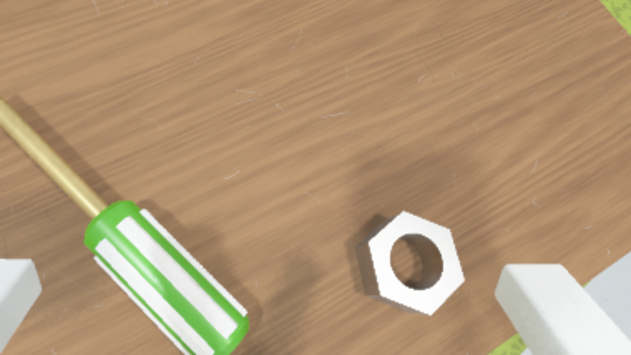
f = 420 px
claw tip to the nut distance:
12.5 centimeters
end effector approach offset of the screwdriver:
5.6 centimeters
